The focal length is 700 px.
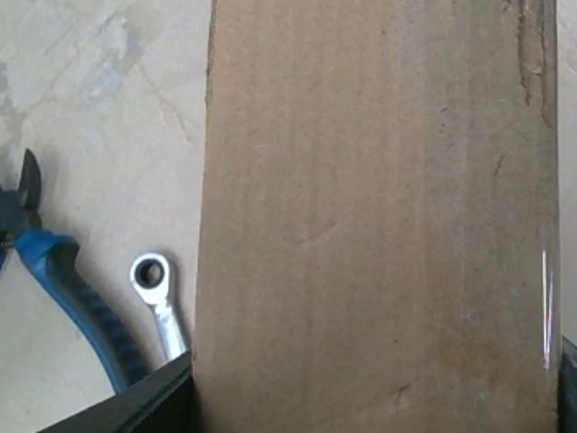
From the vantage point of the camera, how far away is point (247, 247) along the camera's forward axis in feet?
0.390

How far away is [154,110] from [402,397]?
0.252m

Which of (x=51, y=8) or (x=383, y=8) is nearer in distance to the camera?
(x=383, y=8)

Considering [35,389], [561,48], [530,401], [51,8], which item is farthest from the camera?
[51,8]

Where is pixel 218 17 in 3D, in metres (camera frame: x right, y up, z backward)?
(-0.012, 0.034, -0.126)

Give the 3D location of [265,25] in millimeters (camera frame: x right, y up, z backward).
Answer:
(-3, 33, -124)

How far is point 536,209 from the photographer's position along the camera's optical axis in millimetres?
109

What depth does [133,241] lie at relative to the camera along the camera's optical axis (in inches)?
12.97

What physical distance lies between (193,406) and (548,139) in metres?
0.073

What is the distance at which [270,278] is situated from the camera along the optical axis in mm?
117

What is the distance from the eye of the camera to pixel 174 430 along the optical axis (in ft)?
0.368

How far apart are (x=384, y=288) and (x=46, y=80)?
28.2cm

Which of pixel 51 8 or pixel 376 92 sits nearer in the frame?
pixel 376 92

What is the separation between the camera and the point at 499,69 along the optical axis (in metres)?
0.113

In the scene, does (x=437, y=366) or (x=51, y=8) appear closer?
(x=437, y=366)

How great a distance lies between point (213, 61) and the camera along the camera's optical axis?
125mm

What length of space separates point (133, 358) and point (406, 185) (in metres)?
0.226

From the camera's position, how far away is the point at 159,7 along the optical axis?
13.55 inches

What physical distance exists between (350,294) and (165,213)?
8.81 inches

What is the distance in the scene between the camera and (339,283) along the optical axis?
0.114 metres

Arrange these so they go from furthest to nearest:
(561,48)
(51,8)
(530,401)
1. (51,8)
2. (561,48)
3. (530,401)

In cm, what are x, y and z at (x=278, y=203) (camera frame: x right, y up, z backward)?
(-0.1, 0.2, -11.8)
